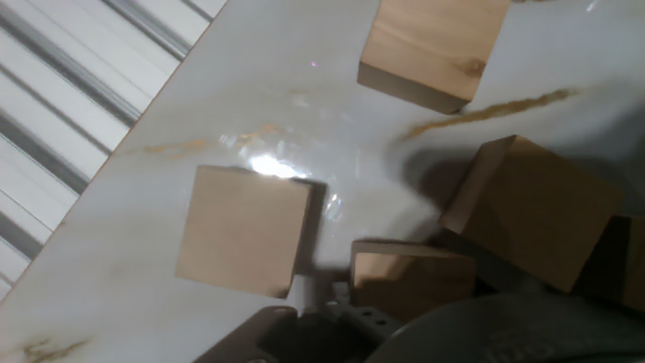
depth from camera for the spot at pixel (417,79)
A) 7.2 centimeters B) 19.1 centimeters C) 11.7 centimeters D) 31.2 centimeters
Answer: B) 19.1 centimeters
In this photo, does the spot at pixel (467,125) lie less than 20 centimeters from the point the shot was taken from?
A) No B) Yes
Answer: A) No
How far is the spot at pixel (540,157) from me, looking through this camera?
A) 9.1 centimeters B) 6.3 centimeters C) 18.8 centimeters D) 13.1 centimeters
Answer: C) 18.8 centimeters
Need depth of the spot at pixel (218,274) from the camera.
A) 10.0 centimeters B) 35.8 centimeters C) 18.9 centimeters
Answer: C) 18.9 centimeters
What's the distance to the spot at pixel (336,102) from the camera position?
A) 23.9 centimeters B) 15.3 centimeters C) 9.8 centimeters
Answer: A) 23.9 centimeters
Find the distance between the spot at pixel (336,102) and the spot at pixel (619,39).
A) 22.4 centimeters B) 14.9 centimeters C) 50.4 centimeters D) 33.6 centimeters
Answer: B) 14.9 centimeters
So how far away from us is the spot at pixel (619,39) in this picture?
A) 56.4 centimeters B) 23.5 centimeters C) 36.4 centimeters
Answer: B) 23.5 centimeters
How far do you reckon the spot at pixel (540,157) is from the spot at pixel (467,125)?
A) 9.9 centimeters B) 5.5 centimeters C) 32.0 centimeters D) 17.8 centimeters
Answer: B) 5.5 centimeters
